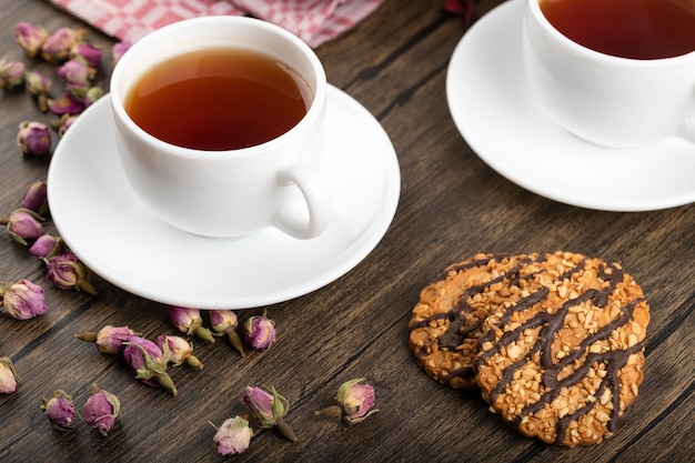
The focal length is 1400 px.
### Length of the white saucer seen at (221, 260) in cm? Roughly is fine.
14

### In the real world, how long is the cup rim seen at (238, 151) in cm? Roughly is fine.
9

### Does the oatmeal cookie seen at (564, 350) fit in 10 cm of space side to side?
Yes.

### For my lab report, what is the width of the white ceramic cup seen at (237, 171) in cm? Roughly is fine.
9

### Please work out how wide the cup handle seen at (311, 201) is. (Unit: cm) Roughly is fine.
2

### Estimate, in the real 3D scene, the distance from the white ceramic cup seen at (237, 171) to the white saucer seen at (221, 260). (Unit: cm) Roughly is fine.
5

